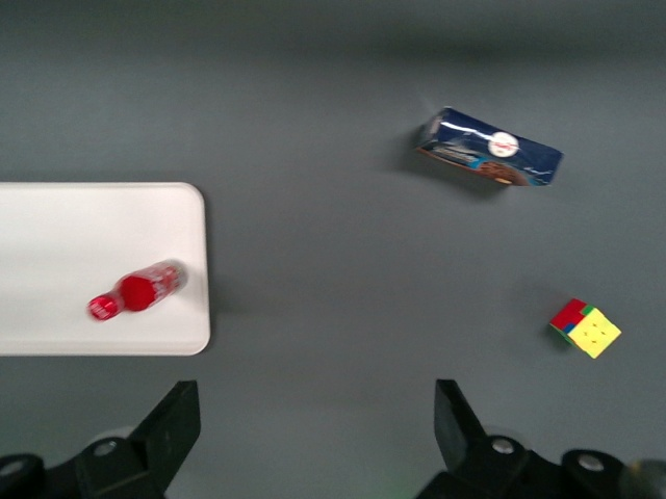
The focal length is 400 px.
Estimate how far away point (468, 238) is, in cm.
61.5
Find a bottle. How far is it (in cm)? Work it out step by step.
Location: (147, 286)
Opposite edges: (128, 274), (145, 307)
Apparent size = √((145 - 128)² + (307 - 274)²) = 37 px
Real size ≈ 4.8 cm
Distance from the camera = focal length × real size / apparent size = 400 × 4.8 / 37 = 51.9 cm
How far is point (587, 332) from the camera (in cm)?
58.0
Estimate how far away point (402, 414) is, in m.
0.653
